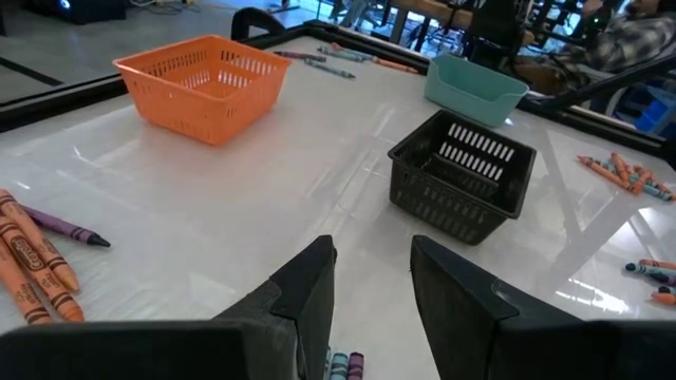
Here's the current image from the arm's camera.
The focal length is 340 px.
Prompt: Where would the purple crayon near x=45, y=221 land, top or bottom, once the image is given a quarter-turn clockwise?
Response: top

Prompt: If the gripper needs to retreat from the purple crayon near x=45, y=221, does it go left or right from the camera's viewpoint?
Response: right

